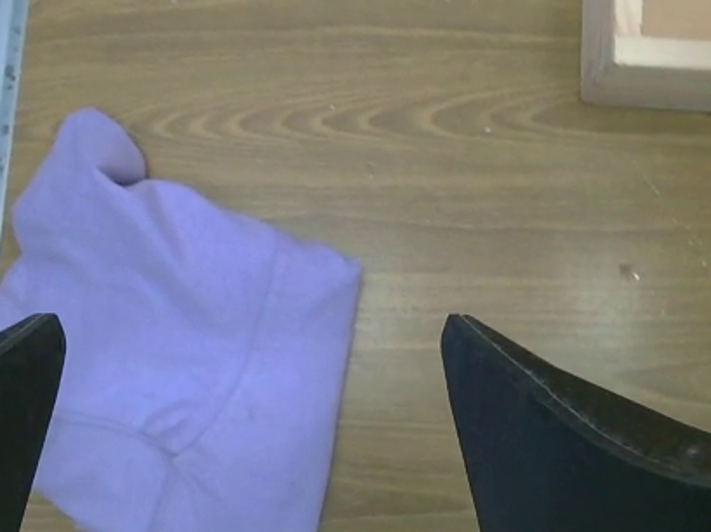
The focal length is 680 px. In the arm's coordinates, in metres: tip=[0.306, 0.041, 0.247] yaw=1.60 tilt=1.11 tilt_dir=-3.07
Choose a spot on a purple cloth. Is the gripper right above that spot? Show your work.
Purple cloth: pixel (190, 393)
Where the gripper would land: (302, 374)
Offset right in the image ≈ -0.057 m
Offset up in the image ≈ -0.009 m
Image right, in the arm's axes = (cos(yaw), sin(yaw)) = (cos(1.60), sin(1.60)) = (-0.029, 1.000)
Image up, in the arm's axes = (-sin(yaw), cos(yaw)) = (-1.000, -0.029)
Move = offset right * image right + offset up * image up = -0.057 * (-0.029, 1.000) + (-0.009) * (-1.000, -0.029) = (0.011, -0.057) m
Target = tip + move = (0.306, 0.041) + (0.011, -0.057) = (0.317, -0.016) m
Distance to move = sqrt(0.011^2 + (-0.057)^2) = 0.058 m
Lined up (within 0.02 m)? 0.058 >= 0.02, so no
